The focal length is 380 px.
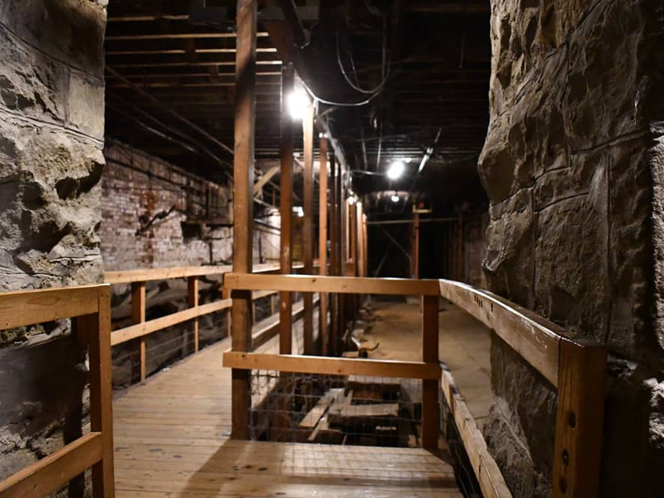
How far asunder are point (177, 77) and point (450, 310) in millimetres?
8569

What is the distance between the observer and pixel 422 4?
3613mm

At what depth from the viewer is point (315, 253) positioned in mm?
19053

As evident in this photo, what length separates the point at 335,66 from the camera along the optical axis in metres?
4.76

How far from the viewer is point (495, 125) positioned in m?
1.66

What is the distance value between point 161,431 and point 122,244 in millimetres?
5755

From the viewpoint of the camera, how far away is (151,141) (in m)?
7.89

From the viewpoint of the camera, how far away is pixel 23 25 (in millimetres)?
1270

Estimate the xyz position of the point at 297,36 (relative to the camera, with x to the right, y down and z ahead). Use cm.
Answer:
(-32, -197, 353)

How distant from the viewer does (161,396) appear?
11.2 feet

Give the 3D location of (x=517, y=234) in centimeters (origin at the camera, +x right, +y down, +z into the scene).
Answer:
(70, -6, 139)

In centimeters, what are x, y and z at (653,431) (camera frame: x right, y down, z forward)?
(60, 34, 68)

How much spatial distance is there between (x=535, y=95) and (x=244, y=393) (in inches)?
92.9

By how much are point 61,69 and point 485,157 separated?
1.72 metres

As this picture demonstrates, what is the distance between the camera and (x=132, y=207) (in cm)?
775

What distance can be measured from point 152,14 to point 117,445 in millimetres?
3952

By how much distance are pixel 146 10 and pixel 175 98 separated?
2.18 meters

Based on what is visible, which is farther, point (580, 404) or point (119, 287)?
point (119, 287)

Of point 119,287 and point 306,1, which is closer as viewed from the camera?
point 306,1

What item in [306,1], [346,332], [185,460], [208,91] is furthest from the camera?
[346,332]

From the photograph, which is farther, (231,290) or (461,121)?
(461,121)

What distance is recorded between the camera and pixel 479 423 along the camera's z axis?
2.35m

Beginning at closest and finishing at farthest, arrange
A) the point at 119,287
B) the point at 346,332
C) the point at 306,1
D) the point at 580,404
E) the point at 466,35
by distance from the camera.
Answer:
the point at 580,404 → the point at 306,1 → the point at 466,35 → the point at 119,287 → the point at 346,332
